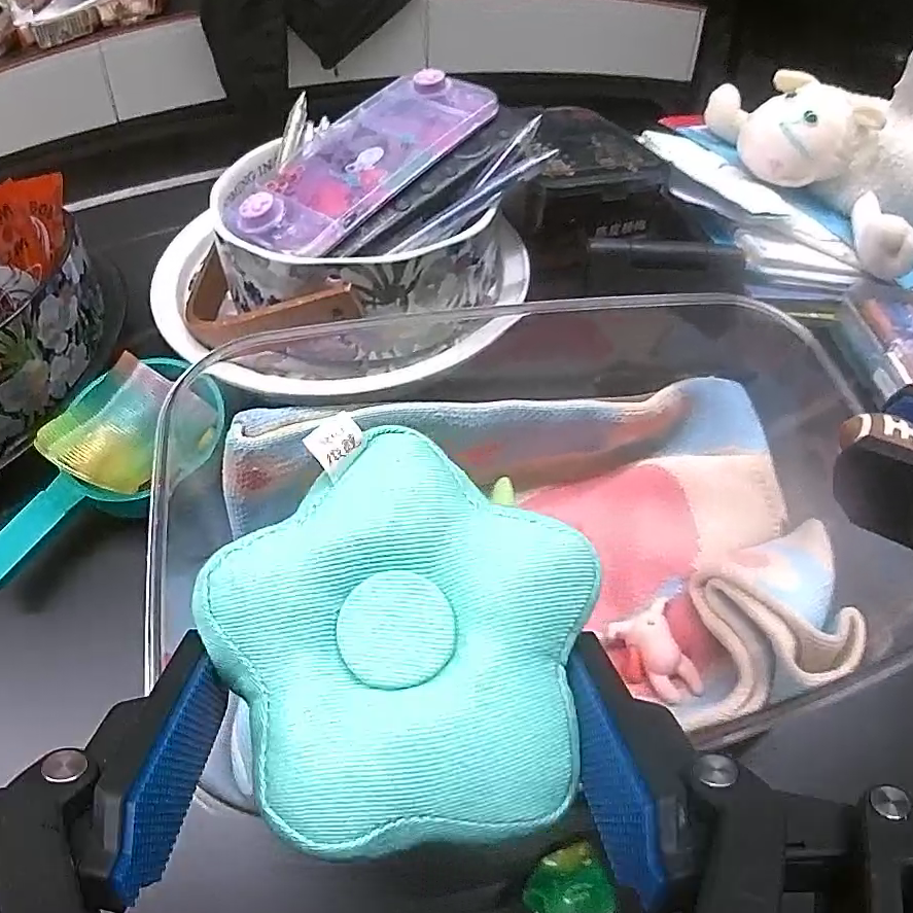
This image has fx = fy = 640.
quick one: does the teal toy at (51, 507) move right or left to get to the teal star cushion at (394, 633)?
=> right
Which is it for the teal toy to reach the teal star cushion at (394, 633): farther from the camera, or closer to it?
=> closer
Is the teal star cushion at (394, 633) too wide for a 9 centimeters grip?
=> no
